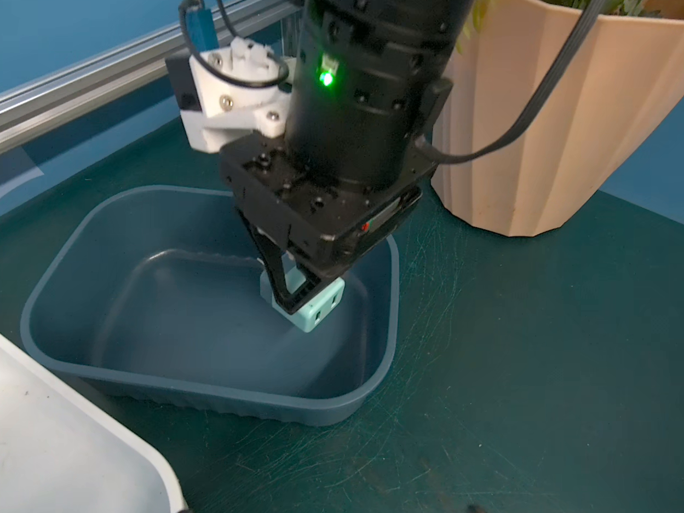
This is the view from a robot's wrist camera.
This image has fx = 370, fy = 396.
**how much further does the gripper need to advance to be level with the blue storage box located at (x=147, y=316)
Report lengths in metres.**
around 0.200 m

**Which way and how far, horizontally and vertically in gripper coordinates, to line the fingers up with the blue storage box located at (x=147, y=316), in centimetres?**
left: 14.8 cm, down: 5.9 cm

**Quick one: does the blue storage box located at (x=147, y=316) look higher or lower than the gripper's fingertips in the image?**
higher

